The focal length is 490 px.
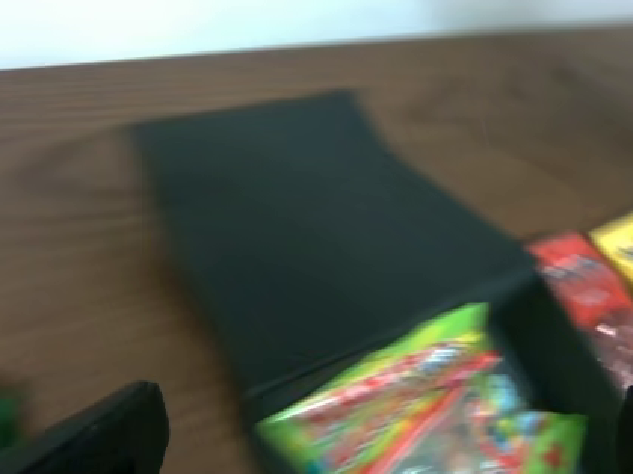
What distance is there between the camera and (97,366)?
1.002 feet

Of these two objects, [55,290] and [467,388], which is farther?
[55,290]

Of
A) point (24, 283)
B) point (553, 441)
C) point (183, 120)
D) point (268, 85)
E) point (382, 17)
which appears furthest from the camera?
point (382, 17)

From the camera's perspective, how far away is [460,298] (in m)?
0.275

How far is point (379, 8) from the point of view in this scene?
1.615ft

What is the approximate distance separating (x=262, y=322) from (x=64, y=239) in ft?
0.543

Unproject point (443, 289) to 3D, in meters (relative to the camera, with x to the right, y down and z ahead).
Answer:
(0.073, 0.030, 0.275)

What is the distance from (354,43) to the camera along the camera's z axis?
506 millimetres

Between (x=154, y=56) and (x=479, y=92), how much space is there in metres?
0.317

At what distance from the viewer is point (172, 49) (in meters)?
0.445

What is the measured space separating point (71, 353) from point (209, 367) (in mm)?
77

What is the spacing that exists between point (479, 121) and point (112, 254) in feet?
1.157

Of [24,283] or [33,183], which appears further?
[33,183]

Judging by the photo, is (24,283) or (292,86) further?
(292,86)

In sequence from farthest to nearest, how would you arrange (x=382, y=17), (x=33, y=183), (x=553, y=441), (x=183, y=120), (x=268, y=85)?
(x=382, y=17) → (x=268, y=85) → (x=183, y=120) → (x=33, y=183) → (x=553, y=441)

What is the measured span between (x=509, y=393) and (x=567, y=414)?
4.2 cm

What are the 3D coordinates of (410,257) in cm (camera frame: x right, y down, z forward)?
(5.7, 1.2, 29.2)

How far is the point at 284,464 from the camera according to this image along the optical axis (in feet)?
0.937

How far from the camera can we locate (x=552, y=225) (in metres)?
0.428

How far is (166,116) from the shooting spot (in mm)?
409

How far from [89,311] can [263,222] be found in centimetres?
11.7

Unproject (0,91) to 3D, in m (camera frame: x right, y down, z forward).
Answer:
(-0.228, -0.107, 0.393)

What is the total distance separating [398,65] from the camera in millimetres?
501
